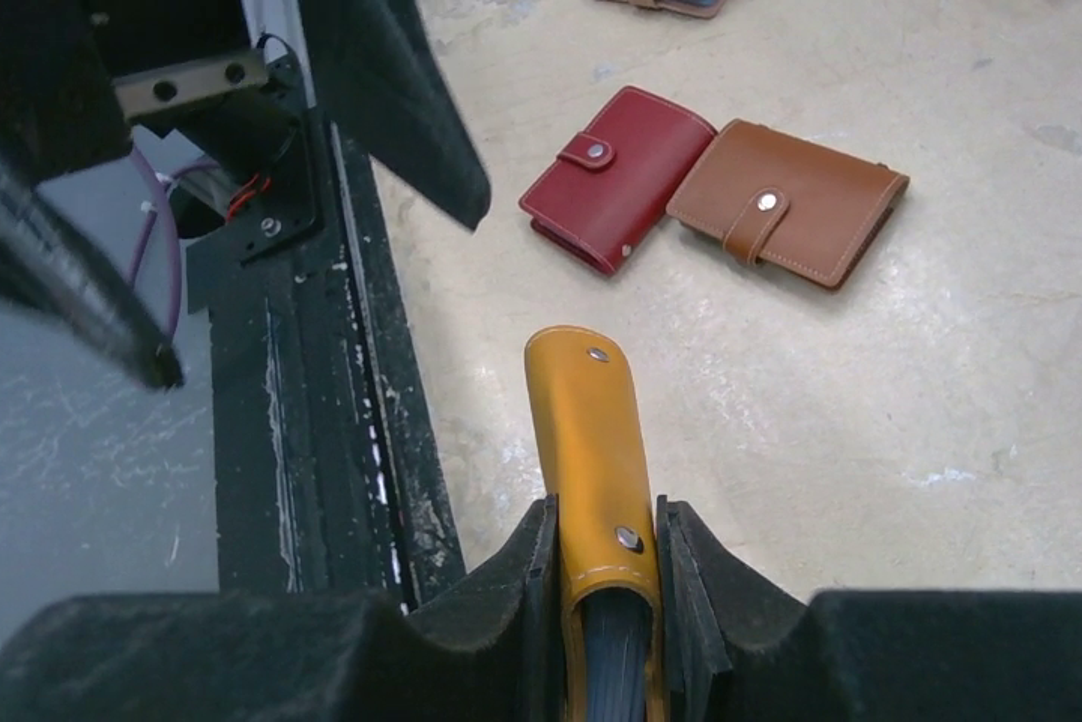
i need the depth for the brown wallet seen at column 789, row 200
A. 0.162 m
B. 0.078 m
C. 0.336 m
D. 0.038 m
C. 0.336 m
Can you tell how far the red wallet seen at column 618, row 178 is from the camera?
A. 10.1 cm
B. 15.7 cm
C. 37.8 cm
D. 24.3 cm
C. 37.8 cm
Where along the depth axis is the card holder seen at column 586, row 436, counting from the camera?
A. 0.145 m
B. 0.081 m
A. 0.145 m
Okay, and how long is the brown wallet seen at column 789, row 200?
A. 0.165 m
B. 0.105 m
B. 0.105 m
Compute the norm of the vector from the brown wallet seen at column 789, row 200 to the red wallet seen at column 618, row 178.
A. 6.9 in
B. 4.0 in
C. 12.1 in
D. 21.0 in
B. 4.0 in
